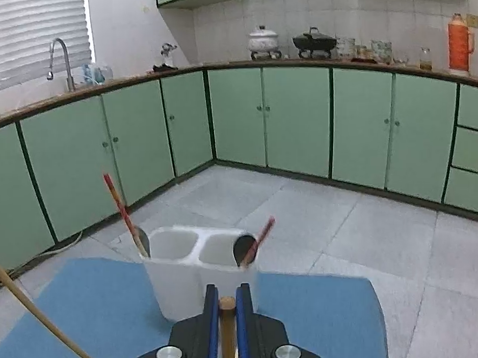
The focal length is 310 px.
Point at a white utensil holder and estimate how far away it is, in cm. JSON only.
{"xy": [188, 260], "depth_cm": 37.4}
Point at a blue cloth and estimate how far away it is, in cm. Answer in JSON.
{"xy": [103, 301], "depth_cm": 49.0}
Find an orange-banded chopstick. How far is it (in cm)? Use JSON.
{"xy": [120, 204], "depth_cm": 36.3}
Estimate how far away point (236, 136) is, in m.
2.226
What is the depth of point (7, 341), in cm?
40.2
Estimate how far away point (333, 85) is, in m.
1.621
